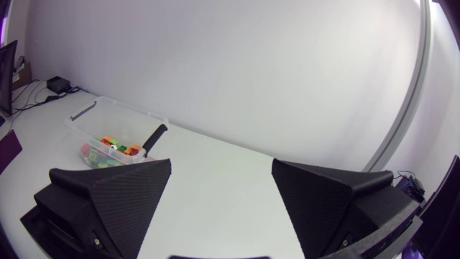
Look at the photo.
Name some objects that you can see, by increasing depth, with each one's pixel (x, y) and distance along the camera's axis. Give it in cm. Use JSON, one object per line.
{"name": "colorful toy block", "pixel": [85, 150], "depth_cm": 33.7}
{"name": "colorful toy block", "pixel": [93, 156], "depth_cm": 33.8}
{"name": "clear plastic storage box", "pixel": [112, 132], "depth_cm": 47.8}

